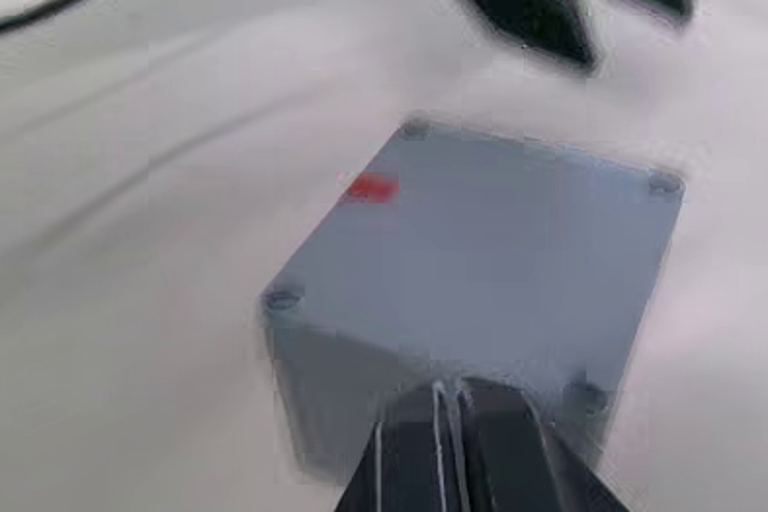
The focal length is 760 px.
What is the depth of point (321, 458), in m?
0.150
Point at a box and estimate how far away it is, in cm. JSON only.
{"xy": [475, 282], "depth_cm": 13.6}
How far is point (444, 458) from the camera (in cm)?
7.8
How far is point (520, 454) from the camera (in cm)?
7.6
